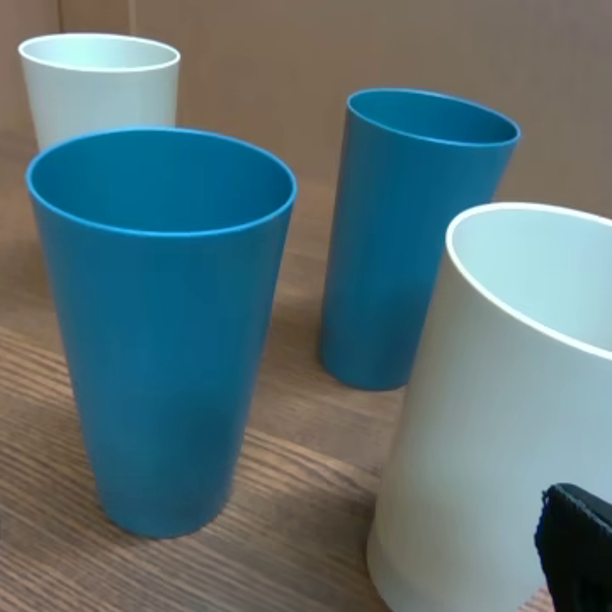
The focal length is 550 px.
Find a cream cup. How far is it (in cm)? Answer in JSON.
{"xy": [563, 391], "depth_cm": 14.2}
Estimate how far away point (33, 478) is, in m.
0.276
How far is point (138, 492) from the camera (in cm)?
23.1
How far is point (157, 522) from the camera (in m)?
0.247
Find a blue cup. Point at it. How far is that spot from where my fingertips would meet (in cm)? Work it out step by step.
Where the fingertips would meet: pixel (269, 503), depth ~ 9.5 cm
Blue cup: pixel (160, 323), depth ~ 17.3 cm
Ahead = object depth - fingertip depth = 17.3 - 9.5 = 7.8 cm
Right of the fingertips ~ -3.5 cm
Down from the fingertips ~ -2.9 cm
Straight-line distance = sqrt(ahead**2 + right**2 + down**2) = sqrt(7.8**2 + (-3.5)**2 + (-2.9)**2) = 9.0 cm
